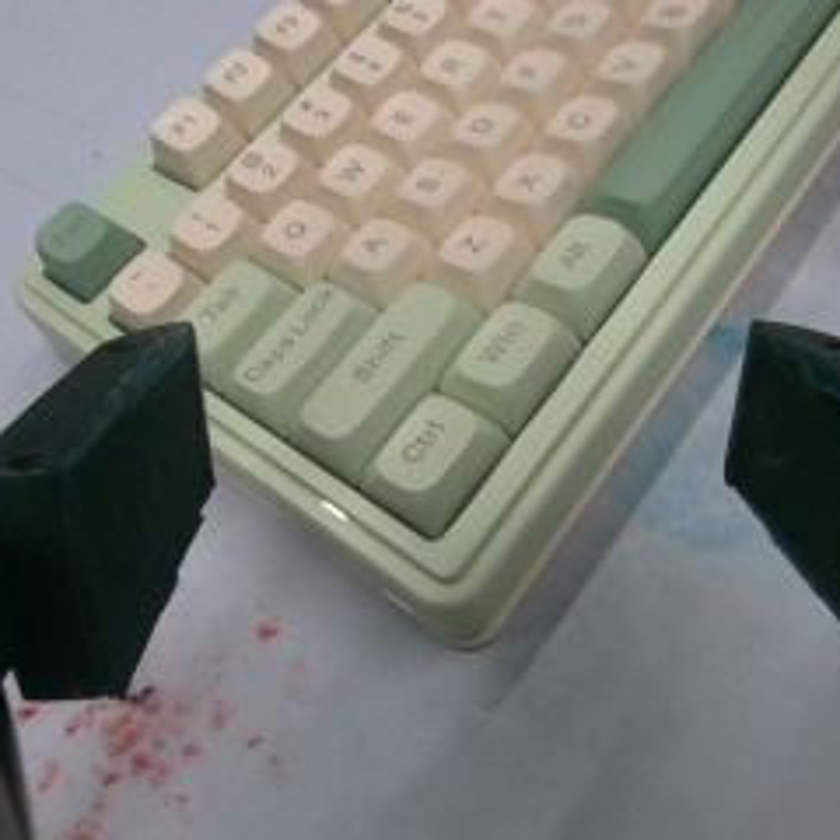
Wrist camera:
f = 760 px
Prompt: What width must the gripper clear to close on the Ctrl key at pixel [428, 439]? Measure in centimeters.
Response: 2.2 cm

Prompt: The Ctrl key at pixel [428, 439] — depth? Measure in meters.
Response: 0.132 m

